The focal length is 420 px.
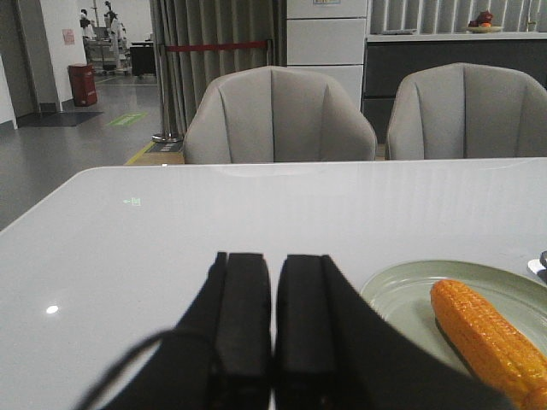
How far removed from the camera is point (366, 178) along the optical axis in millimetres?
800

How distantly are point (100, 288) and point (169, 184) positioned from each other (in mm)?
333

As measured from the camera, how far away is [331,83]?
3.780 ft

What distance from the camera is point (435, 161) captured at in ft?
2.90

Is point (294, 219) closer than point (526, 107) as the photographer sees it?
Yes

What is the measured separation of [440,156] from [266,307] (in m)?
1.19

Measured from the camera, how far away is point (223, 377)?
0.238ft

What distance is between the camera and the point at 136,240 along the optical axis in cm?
58.4

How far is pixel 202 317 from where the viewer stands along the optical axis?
8.4cm

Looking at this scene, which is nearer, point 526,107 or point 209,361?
point 209,361

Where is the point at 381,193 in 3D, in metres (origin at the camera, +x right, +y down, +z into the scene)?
(0.186, 0.013, 0.726)

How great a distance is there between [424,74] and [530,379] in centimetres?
105.3

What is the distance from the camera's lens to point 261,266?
0.10m

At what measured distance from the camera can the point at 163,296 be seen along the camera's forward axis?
457 millimetres

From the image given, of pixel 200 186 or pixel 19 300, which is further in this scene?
pixel 200 186

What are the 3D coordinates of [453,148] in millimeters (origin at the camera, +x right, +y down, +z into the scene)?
(504, -106, 1185)

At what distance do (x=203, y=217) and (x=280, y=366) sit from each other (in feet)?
1.92
